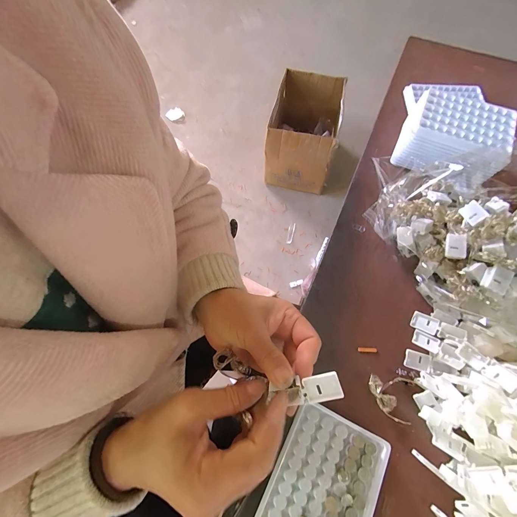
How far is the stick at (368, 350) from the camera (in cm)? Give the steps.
Edges: (357, 349), (377, 350)
Real span ≈ 2.4 cm
Span in the image = √((377 - 357)² + (350 - 349)²) = 20 px
Focal length ≈ 270 px
Distance from the camera = focal length × real span / span in the image = 270 × 2.4 / 20 = 32.4 cm
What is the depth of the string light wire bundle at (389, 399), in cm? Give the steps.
Edges: (399, 376), (399, 423)
Real span ≈ 5.2 cm
Span in the image = 423 - 376 = 47 px
Distance from the camera = focal length × real span / span in the image = 270 × 5.2 / 47 = 29.9 cm
